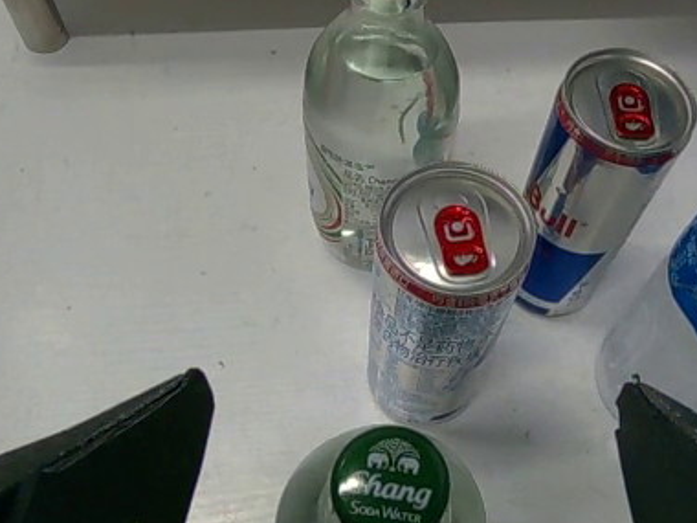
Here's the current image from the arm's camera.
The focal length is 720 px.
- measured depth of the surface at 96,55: 44.8 centimetres
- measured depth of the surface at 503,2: 47.8 centimetres
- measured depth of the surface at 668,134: 25.4 centimetres
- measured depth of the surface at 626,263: 37.7 centimetres
